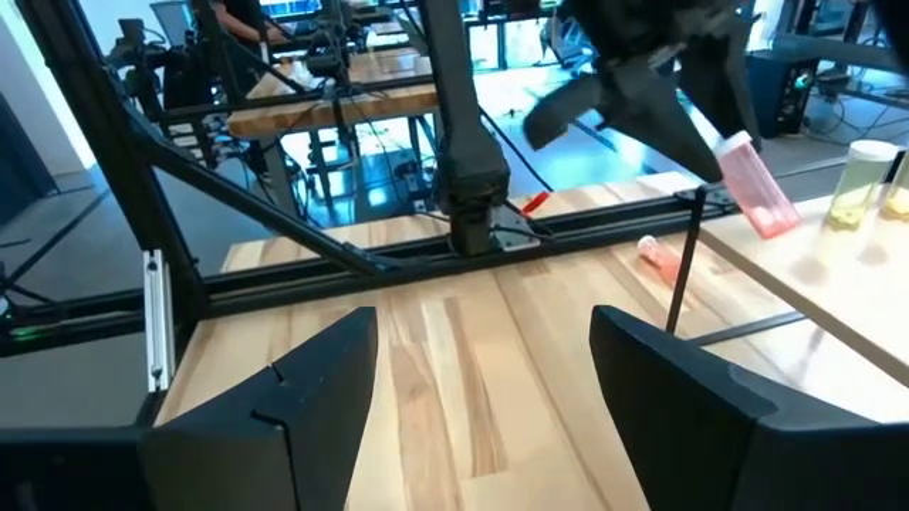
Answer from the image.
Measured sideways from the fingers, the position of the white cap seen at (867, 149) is 28.7 cm to the right.
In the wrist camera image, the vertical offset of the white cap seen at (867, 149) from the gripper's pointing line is 1.0 cm up.
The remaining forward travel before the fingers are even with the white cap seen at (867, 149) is 23.6 cm.
